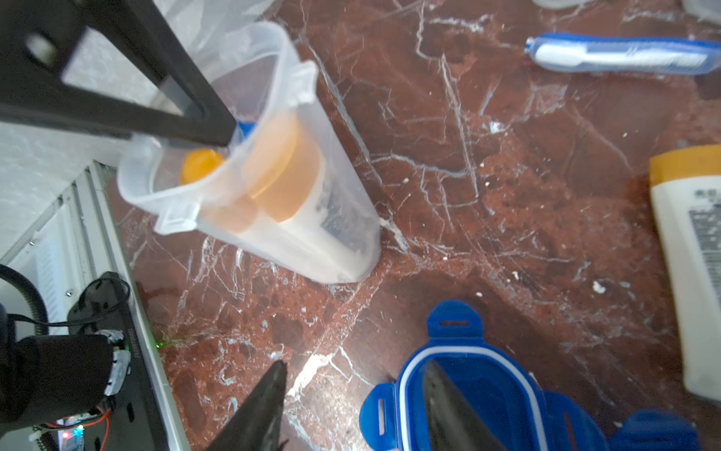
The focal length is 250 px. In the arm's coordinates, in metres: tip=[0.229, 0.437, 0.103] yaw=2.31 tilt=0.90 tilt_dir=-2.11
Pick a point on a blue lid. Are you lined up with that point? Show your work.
Blue lid: at (487, 390)
Where the gripper would land if it went straight down: (398, 356)
Offset right in the picture ~ 0.052 m
Offset up in the picture ~ -0.017 m
Picture right, in the arm's axes = (cos(yaw), sin(yaw)) = (cos(2.31), sin(2.31)) = (-0.674, 0.739)
Picture up, in the arm's axes = (-sin(yaw), cos(yaw)) = (-0.739, -0.674)
Move = offset right * picture right + offset up * picture up = 0.052 * (-0.674, 0.739) + (-0.017) * (-0.739, -0.674) = (-0.022, 0.050) m
Goal = tip + move = (0.229, 0.437) + (-0.022, 0.050) = (0.207, 0.487) m
Length of the move = sqrt((-0.022)**2 + 0.050**2) = 0.055 m
Lined up (within 0.02 m)? 0.055 >= 0.02, so no
